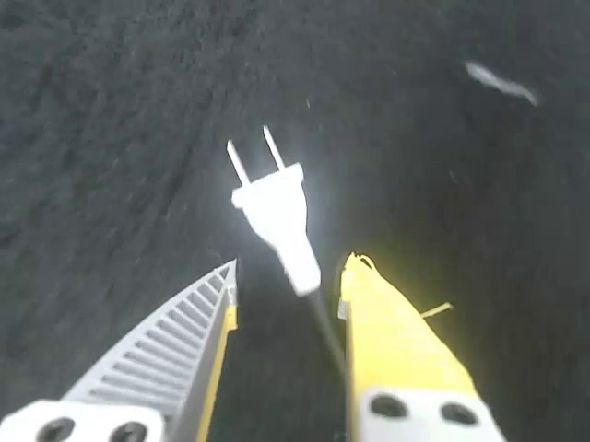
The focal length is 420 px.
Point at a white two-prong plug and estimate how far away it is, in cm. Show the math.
Location: (277, 207)
Endpoints: (246, 217), (306, 207)
Size in pixels = √((306 - 246)² + (217 - 207)²) = 61 px
Real size ≈ 2.0 cm
Distance = focal length · real size / size in pixels = 420 · 2.0 / 61 = 13.8 cm
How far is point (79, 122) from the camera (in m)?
0.13
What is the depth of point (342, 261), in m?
0.14
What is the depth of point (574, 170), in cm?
14.8
